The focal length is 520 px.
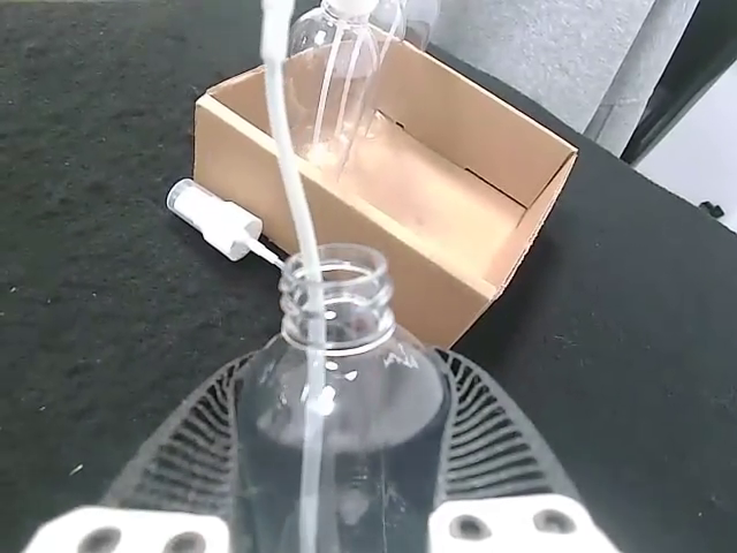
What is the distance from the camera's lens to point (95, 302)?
21.1 cm

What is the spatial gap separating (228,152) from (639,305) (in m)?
0.238

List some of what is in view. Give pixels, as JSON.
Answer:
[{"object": "tube", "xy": [289, 173]}]

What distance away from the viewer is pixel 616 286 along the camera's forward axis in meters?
0.303

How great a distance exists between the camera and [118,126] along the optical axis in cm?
26.9

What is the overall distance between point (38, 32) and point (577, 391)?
0.347m

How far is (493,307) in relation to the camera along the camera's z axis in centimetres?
26.7

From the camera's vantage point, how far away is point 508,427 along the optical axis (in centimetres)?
9.6

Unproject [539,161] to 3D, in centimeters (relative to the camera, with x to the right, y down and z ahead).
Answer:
(10.4, -6.5, 30.9)

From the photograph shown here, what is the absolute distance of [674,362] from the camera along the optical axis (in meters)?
0.280

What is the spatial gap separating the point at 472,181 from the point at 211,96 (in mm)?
166

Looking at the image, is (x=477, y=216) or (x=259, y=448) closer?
(x=259, y=448)

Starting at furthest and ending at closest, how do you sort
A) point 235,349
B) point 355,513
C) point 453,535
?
point 235,349, point 355,513, point 453,535

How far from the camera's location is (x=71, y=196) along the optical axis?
0.237 metres

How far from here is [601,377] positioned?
260 mm

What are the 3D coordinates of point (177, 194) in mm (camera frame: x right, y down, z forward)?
(-84, -35, 237)

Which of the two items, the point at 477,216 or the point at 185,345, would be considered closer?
the point at 185,345

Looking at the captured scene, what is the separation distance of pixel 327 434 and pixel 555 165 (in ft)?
0.837
